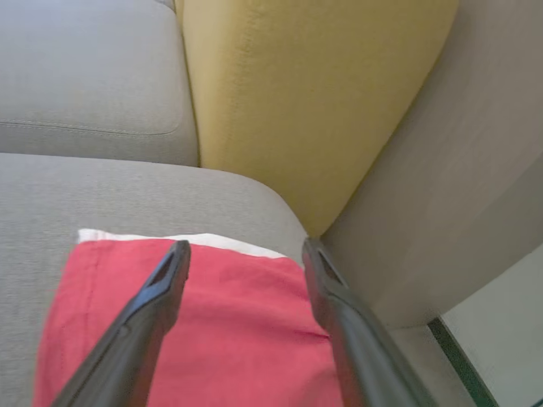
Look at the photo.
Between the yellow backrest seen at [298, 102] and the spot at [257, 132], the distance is 7.0 cm.
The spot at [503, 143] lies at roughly 37.0 cm from the camera.
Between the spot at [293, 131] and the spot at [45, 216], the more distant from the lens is the spot at [293, 131].
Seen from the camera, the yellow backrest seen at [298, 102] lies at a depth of 40.0 cm.
